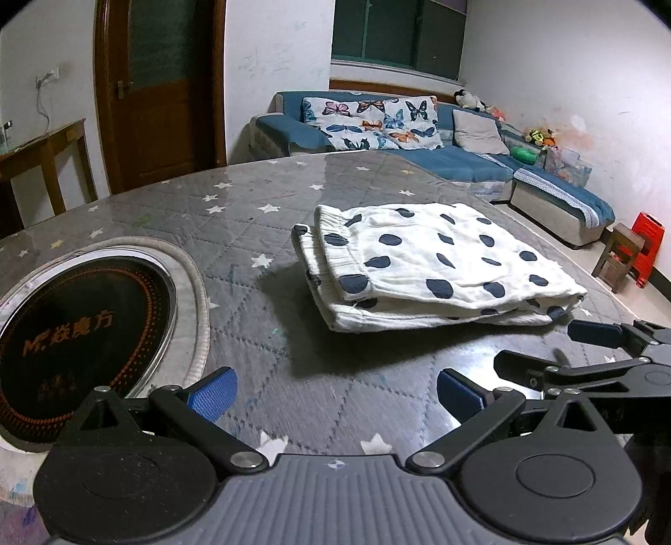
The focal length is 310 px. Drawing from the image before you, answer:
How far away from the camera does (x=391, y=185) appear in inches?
18.25

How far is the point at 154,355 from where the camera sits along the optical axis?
195 millimetres

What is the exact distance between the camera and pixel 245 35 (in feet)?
4.629

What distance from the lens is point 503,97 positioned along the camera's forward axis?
253.9 cm

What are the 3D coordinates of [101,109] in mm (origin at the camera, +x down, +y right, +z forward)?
(-1146, -1484, 1258)

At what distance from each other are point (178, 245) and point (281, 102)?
1890 mm

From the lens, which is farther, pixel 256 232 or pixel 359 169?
pixel 359 169

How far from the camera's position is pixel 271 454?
0.150 m

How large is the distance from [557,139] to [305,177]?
3050 millimetres

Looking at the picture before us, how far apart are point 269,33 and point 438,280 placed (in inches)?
85.05

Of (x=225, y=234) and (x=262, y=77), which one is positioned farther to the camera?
(x=262, y=77)

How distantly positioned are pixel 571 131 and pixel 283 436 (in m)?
3.284

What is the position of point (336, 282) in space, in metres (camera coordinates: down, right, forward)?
(-0.006, -0.002, 0.199)

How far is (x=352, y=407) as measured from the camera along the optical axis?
177 millimetres

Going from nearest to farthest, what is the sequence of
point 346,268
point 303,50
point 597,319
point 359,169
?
point 346,268, point 597,319, point 359,169, point 303,50

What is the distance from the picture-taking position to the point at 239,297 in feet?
0.800

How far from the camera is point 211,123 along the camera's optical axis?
1787 millimetres

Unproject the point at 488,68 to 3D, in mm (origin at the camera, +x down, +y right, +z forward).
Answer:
(-2507, 1677, 2515)

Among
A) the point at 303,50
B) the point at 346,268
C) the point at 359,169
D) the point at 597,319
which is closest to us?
the point at 346,268

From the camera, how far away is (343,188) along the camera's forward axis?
43.7 centimetres

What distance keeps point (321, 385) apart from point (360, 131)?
202.4 centimetres

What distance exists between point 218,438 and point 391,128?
7.670 feet
